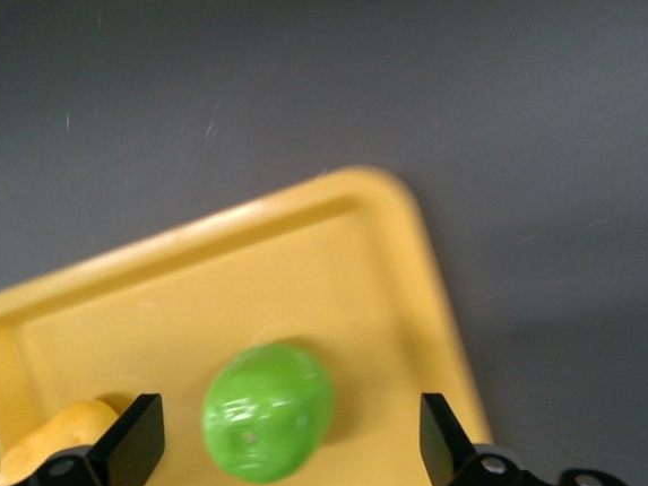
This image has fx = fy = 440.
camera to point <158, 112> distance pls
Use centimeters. Around 29.4 cm.
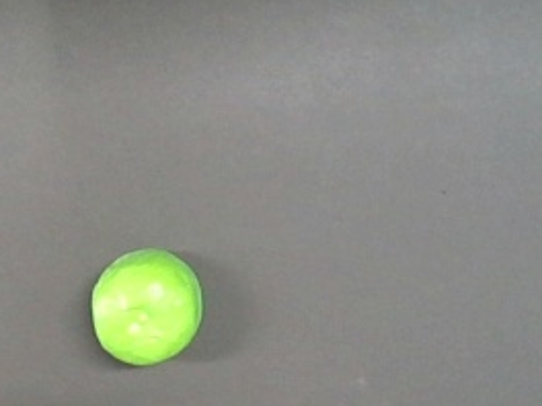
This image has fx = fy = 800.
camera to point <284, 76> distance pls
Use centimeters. Around 57.2 cm.
